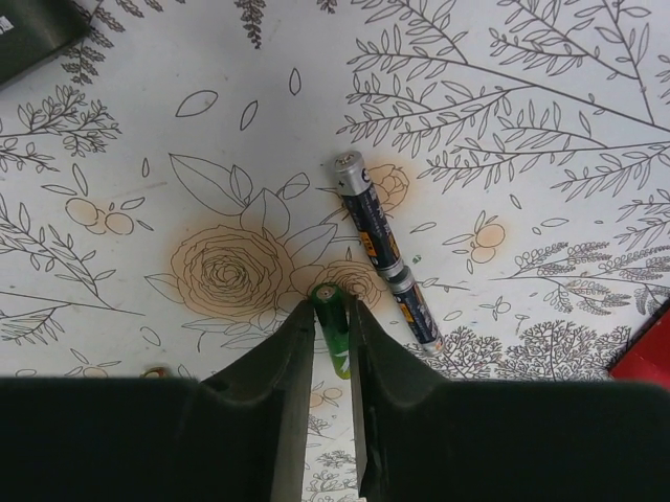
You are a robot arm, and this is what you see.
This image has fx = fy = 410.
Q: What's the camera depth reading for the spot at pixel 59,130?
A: 10.7 centimeters
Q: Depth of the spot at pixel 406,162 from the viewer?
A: 12.1 centimeters
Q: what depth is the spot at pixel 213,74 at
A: 10.2 centimeters
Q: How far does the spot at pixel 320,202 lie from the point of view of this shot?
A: 12.6 centimeters
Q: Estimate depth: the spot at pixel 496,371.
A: 18.5 centimeters
